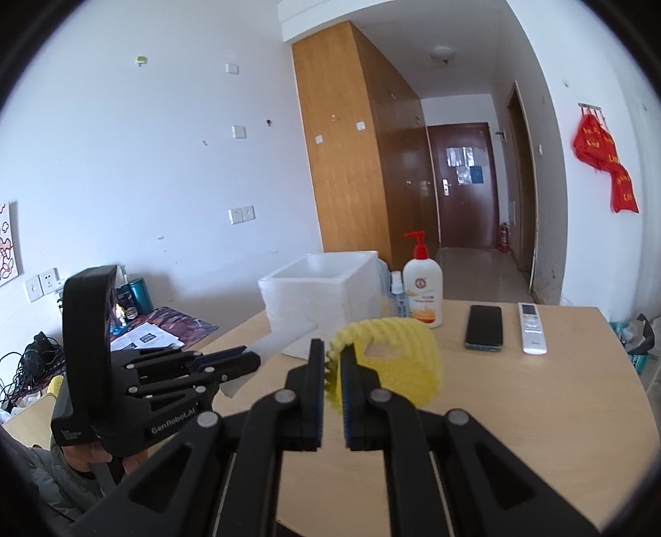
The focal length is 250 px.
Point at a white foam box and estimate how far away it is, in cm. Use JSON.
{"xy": [334, 289], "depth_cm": 38.1}
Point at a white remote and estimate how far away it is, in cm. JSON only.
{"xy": [531, 323], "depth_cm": 38.4}
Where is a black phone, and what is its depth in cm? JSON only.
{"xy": [485, 319], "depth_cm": 45.7}
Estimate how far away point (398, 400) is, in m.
0.077
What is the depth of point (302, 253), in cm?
190.1
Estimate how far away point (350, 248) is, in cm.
201.2
